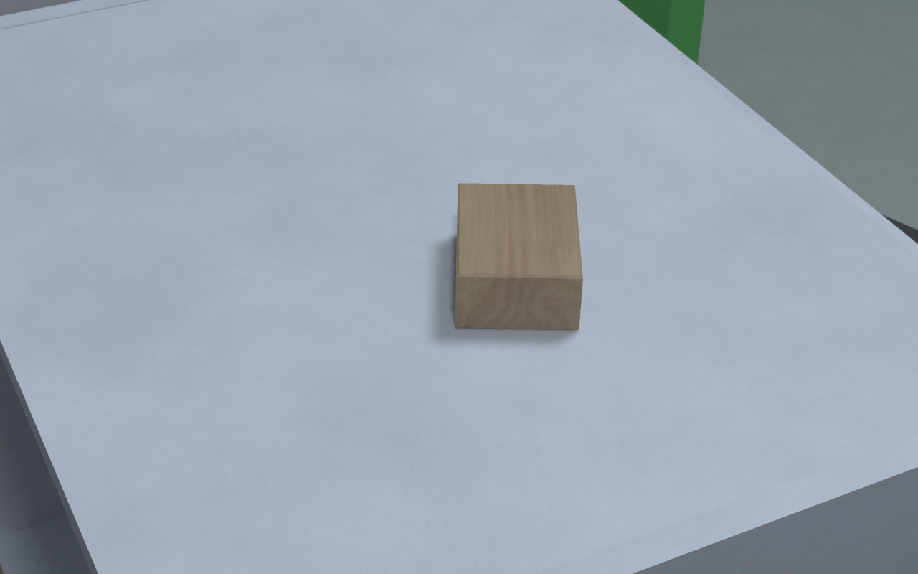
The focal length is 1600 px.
Estimate how far point 749,128 lies from the block near 518,257 in the physical scene. (Unit: m) No need to be exact. Return JSON. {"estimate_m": 0.13}
Depth-wise, the block near 518,257 or point 749,128: which comes first? Return JSON. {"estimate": "block near 518,257"}
How far is point 579,385 from where the picture was taken, in m? No need to be exact. Return JSON. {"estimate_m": 0.42}
how far away is point 196,48 from point 34,475
(Unit: m) No need to be exact. Return JSON. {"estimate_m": 0.23}
Tell me: point 734,109 or point 647,389, which is nearer the camera? Return JSON. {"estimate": "point 647,389"}
